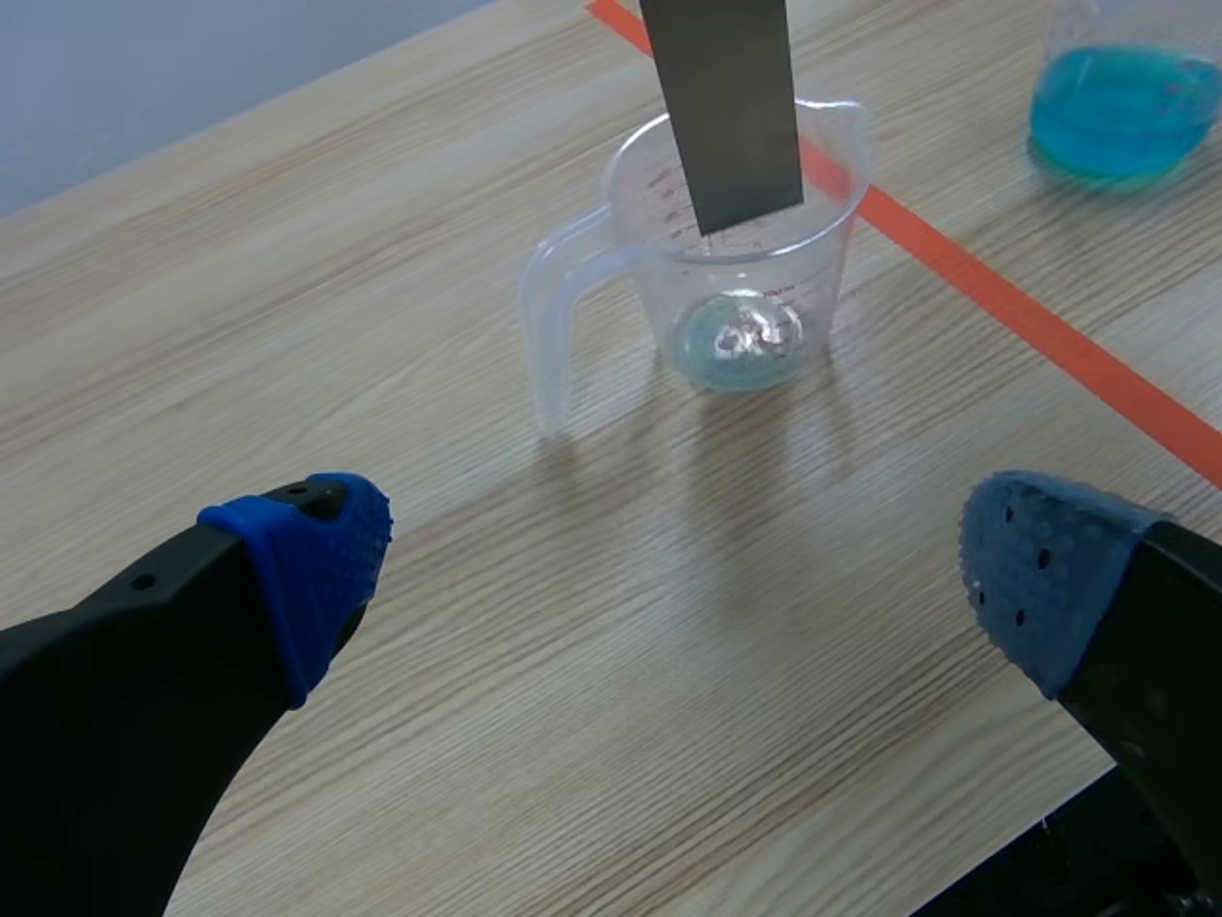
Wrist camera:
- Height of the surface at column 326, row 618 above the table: 16.9 cm.
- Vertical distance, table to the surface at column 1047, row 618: 15.9 cm.
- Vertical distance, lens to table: 25.3 cm.
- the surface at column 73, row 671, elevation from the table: 19.9 cm.
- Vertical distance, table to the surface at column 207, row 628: 18.6 cm.
